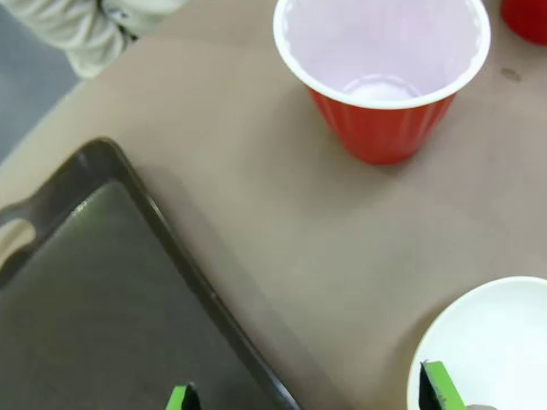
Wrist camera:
The distance between the lens and the surface at <517, 301> is 18.2 centimeters.
Straight-line distance, the surface at <517, 301> to the surface at <356, 325>: 9.4 centimeters.
The range from the camera to the surface at <436, 384> is 10.6 centimeters.
A string stretched from the surface at <503, 197> to the surface at <472, 0> would measure 12.9 centimeters.
Between the surface at <472, 0> and the surface at <517, 19>, the one closer to the camera is the surface at <472, 0>.
The surface at <436, 384> lies at a distance from the surface at <517, 19> of about 27.0 centimeters.
From the viewpoint of this photo, the surface at <503, 197> is 22.9 centimeters away.
